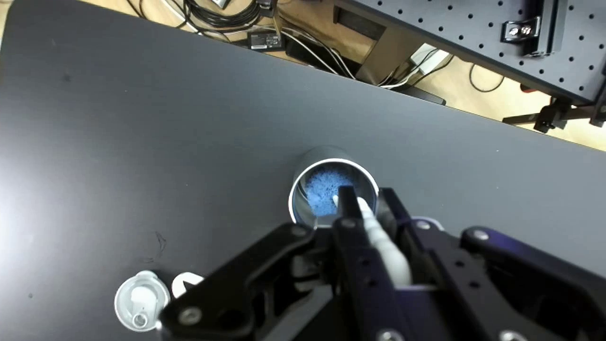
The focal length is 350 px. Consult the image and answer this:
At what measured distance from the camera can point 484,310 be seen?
77 mm

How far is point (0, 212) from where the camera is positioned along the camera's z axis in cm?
56.9

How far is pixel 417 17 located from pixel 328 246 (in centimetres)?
44.3

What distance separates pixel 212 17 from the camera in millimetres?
1253

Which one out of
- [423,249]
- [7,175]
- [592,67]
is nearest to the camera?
[423,249]

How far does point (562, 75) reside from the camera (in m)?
0.472

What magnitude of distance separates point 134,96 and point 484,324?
1.908 ft

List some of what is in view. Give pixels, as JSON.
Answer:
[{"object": "stick", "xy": [387, 250]}]

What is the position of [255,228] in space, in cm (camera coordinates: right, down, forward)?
(-7.9, 9.0, 55.8)

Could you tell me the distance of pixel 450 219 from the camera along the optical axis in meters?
0.549

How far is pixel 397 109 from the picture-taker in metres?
0.532

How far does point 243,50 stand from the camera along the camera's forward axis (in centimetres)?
53.2

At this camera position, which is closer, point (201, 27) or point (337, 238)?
point (337, 238)

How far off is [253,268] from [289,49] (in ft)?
4.053

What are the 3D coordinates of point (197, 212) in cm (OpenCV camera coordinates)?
(-17.3, 6.5, 55.9)

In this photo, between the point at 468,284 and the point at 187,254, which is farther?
the point at 187,254

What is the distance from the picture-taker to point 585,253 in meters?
0.548

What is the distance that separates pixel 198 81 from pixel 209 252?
27.3 centimetres
